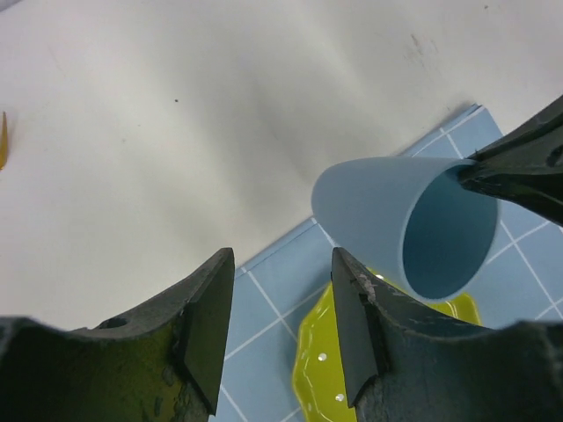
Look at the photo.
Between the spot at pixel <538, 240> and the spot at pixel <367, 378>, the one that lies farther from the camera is the spot at pixel <538, 240>.
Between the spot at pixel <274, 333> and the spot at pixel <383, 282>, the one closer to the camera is the spot at pixel <383, 282>.
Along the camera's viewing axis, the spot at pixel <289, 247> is 33.1 cm out.
